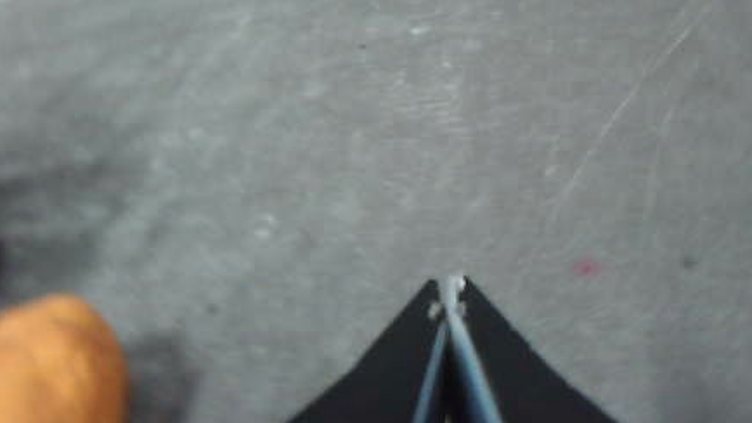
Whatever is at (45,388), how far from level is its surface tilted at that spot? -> about 39 deg
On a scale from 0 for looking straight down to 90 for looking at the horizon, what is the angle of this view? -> about 54 deg
